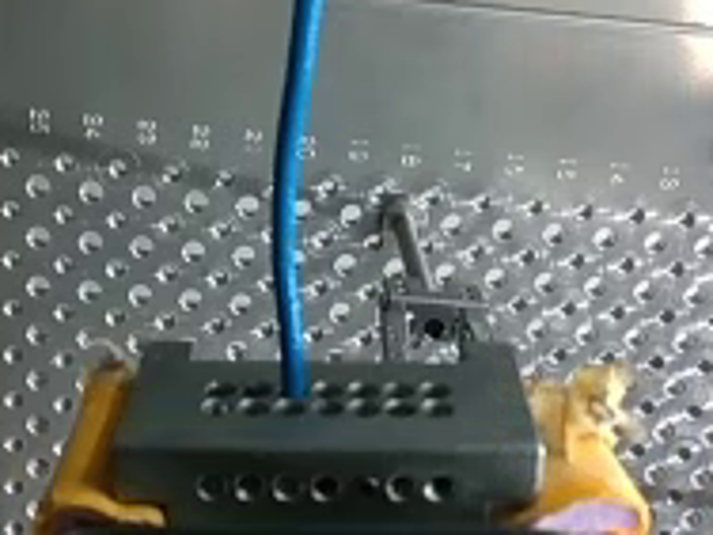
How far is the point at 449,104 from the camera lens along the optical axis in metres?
0.43

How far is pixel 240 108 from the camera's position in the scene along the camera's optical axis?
1.402 feet

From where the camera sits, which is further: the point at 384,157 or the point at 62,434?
the point at 62,434

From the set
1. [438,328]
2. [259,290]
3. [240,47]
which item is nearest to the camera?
[438,328]

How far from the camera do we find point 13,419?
0.46 m

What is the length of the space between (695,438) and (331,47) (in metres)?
0.22

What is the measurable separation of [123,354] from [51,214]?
63 millimetres

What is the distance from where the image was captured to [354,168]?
0.44m

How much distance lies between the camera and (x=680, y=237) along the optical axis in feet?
1.48

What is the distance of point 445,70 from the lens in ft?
1.40

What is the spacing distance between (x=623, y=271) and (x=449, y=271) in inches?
2.72

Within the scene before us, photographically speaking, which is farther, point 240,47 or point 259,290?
point 259,290

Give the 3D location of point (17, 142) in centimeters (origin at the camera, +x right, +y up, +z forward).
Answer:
(-12.8, 4.7, 42.7)

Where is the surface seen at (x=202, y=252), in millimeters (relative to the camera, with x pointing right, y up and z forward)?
(-60, 6, 444)

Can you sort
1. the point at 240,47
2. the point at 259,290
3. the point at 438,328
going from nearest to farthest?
the point at 438,328 < the point at 240,47 < the point at 259,290

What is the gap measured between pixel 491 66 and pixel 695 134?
0.272ft

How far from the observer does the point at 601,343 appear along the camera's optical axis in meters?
0.46

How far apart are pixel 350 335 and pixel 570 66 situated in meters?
0.13

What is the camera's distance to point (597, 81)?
430 millimetres

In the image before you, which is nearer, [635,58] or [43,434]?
[635,58]

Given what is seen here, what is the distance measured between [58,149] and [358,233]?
118 mm

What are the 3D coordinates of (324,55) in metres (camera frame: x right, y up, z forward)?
(-0.012, 0.078, 0.423)

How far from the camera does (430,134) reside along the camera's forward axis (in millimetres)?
434
